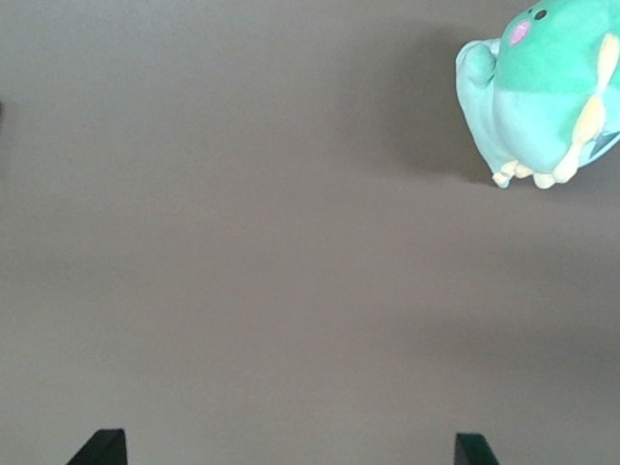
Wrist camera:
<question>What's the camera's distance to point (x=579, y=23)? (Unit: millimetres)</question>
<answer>341 mm</answer>
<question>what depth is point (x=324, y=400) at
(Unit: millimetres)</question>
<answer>607 mm</answer>
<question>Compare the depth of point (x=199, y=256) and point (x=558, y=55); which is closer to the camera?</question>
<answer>Point (x=558, y=55)</answer>
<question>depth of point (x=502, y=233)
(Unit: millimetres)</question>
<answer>547 mm</answer>
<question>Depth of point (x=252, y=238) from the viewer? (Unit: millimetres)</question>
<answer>572 mm</answer>
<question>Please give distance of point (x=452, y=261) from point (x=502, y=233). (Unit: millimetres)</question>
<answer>56 mm</answer>
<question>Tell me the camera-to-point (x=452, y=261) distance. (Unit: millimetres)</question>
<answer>558 mm</answer>
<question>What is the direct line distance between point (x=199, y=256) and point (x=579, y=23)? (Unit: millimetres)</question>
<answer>402 mm</answer>
